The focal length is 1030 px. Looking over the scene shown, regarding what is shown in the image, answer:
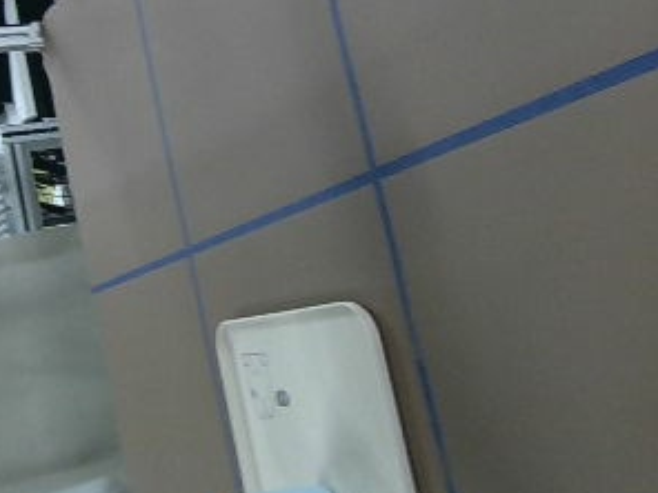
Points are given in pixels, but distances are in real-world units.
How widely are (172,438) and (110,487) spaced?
0.768 m

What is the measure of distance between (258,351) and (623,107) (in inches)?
20.90

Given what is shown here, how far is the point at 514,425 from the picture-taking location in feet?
2.241

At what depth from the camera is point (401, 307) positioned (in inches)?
30.56

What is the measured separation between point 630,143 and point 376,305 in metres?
0.296

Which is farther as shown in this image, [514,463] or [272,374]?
[272,374]

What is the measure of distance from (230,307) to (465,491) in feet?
1.234

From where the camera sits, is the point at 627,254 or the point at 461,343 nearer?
the point at 627,254

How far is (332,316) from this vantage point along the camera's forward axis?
34.10 inches

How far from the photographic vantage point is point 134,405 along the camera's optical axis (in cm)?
136.6

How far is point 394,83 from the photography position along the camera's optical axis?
0.730m

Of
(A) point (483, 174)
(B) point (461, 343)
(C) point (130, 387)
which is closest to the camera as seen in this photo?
(A) point (483, 174)

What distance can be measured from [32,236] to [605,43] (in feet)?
5.306

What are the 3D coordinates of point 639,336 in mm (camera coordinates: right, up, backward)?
(167, -48, -576)

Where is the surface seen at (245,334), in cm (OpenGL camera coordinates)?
(-8.3, -8.6, -102.5)

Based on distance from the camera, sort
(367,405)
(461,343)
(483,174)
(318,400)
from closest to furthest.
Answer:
1. (483,174)
2. (461,343)
3. (367,405)
4. (318,400)

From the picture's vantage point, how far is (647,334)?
570mm

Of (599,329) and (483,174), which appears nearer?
(599,329)

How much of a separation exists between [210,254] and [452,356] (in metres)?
0.406

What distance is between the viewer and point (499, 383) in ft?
2.269

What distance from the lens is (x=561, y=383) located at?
0.637 meters

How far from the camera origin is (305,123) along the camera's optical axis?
85.1 cm

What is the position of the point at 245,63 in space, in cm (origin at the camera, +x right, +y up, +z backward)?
(-7.6, 16.8, -93.0)
